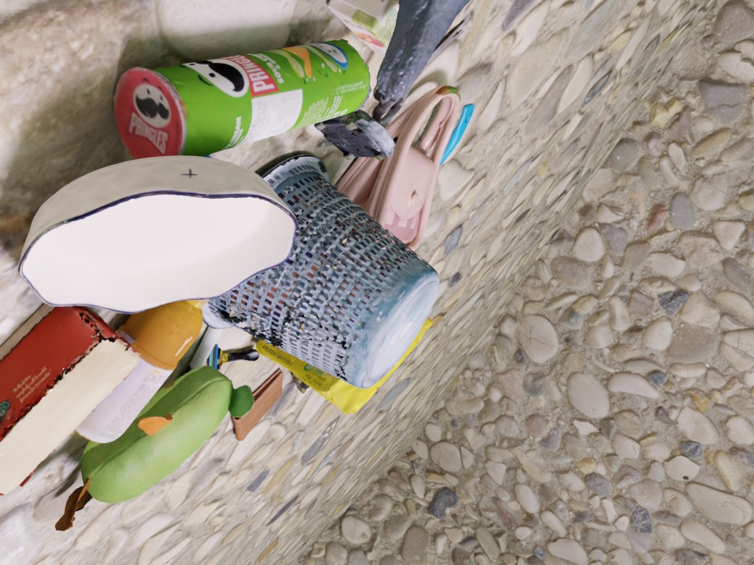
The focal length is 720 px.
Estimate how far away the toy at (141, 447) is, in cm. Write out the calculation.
Edges: (55, 527), (250, 388)
Actual span across the line of sight ≈ 27.1 cm
Span in pixels = √((250 - 55)² + (527 - 388)²) = 239 px
Distance from the camera = focal length · actual span / span in pixels = 720 · 27.1 / 239 = 81.6 cm
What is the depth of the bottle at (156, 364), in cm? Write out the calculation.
Edges: (189, 300), (88, 440)
Actual span across the line of sight ≈ 17.0 cm
Span in pixels = √((189 - 88)² + (440 - 300)²) = 173 px
Distance from the camera = focal length · actual span / span in pixels = 720 · 17.0 / 173 = 70.8 cm
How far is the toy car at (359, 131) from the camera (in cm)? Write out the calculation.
Edges: (315, 124), (393, 152)
Actual span across the line of sight ≈ 8.3 cm
Span in pixels = √((393 - 315)² + (152 - 124)²) = 83 px
Distance from the camera = focal length · actual span / span in pixels = 720 · 8.3 / 83 = 72.0 cm
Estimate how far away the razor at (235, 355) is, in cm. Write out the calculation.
Edges: (208, 357), (258, 359)
Actual span across the line of sight ≈ 6.7 cm
Span in pixels = √((258 - 208)² + (359 - 357)²) = 50 px
Distance from the camera = focal length · actual span / span in pixels = 720 · 6.7 / 50 = 96.5 cm
